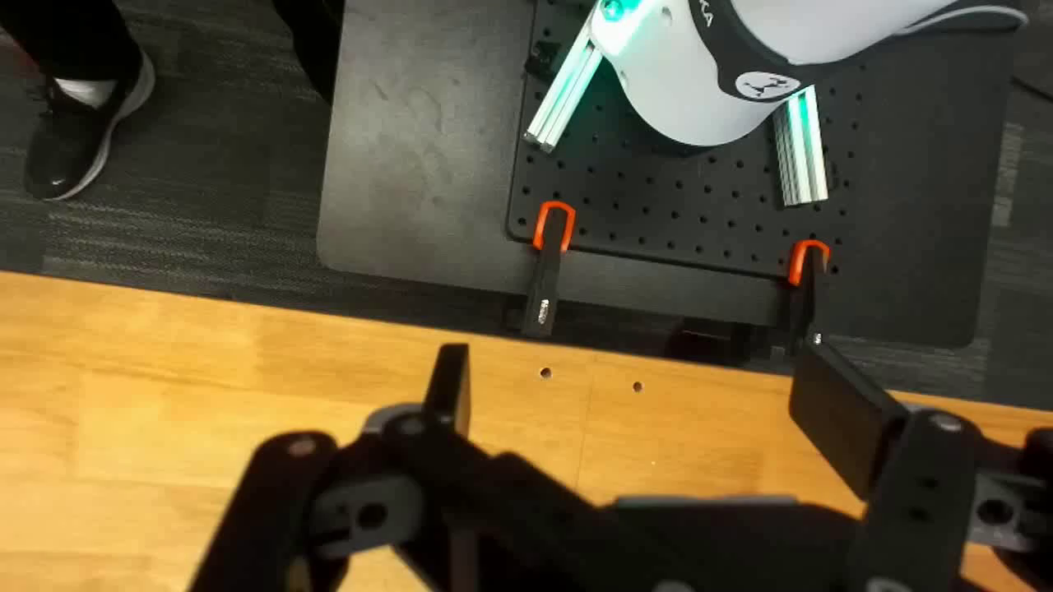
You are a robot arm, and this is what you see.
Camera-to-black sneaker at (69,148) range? Maybe 117.4 cm.
